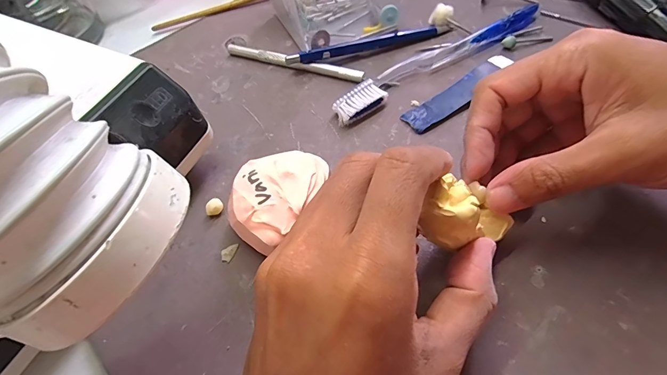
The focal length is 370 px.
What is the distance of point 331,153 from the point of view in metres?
0.239

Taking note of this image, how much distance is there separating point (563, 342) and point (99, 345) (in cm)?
22.0

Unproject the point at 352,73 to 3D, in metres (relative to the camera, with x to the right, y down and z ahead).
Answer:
(0.014, -0.084, 0.269)

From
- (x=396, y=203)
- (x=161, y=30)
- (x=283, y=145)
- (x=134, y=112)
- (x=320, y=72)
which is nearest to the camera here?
(x=396, y=203)

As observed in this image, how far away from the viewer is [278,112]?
0.858 feet

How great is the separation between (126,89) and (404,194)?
153 millimetres

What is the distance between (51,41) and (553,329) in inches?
12.15

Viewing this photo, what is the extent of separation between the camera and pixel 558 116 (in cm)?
19.3

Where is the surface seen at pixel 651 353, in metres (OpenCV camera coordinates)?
(0.141, 0.074, 0.163)

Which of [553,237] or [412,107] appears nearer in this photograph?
[553,237]

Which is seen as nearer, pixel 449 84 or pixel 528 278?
pixel 528 278

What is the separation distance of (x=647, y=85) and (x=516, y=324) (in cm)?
11.6

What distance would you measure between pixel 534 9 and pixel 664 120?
7.45 inches

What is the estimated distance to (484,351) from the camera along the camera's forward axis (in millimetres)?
169

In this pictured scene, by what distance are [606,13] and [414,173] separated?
282 millimetres

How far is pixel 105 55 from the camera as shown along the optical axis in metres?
0.202

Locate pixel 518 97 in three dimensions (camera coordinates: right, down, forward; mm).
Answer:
(88, -43, 175)

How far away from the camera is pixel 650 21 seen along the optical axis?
0.257m

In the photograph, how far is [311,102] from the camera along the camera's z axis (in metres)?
0.265

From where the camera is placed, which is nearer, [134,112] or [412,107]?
[134,112]

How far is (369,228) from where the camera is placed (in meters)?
0.110

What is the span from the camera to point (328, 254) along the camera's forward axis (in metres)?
0.113

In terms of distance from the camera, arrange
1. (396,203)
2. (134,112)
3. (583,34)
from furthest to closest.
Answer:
(134,112)
(583,34)
(396,203)
